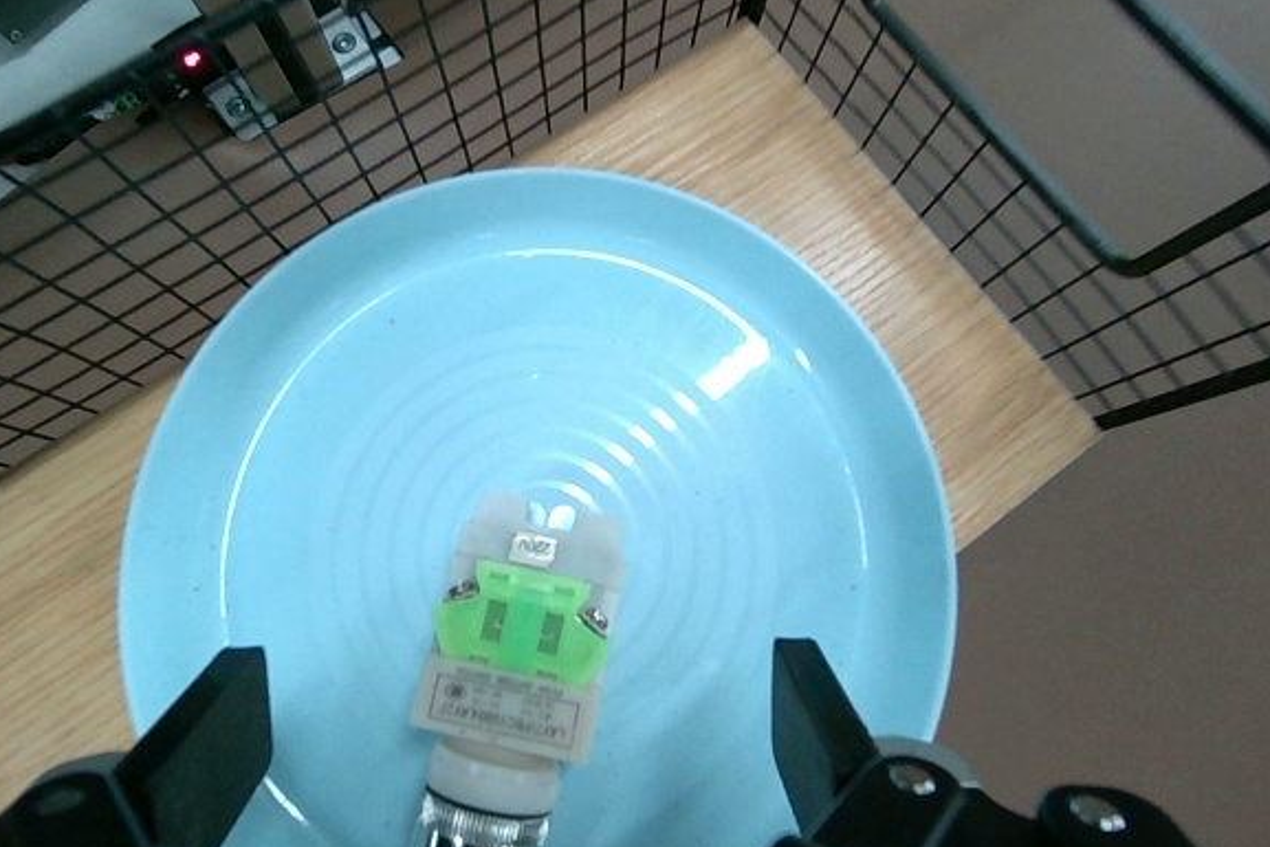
Q: Teleop here, how wide is the green electrical component near column 524, row 621 so I can set the jaws?
(A) 0.08 metres
(B) 0.04 metres
(C) 0.02 metres
A: (C)
Q: What's the overall length of the green electrical component near column 524, row 621?
(A) 0.02 metres
(B) 0.04 metres
A: (B)
Q: Quick one: the green electrical component near column 524, row 621 or the plate near column 551, row 335, which is farther out from the camera?
(A) the green electrical component
(B) the plate
A: (B)
Q: How far apart, point to point, are the plate near column 551, row 335 and the green electrical component near column 524, row 621?
(A) 0.08 metres
(B) 0.77 metres
(C) 0.17 metres
(D) 0.36 metres
A: (A)
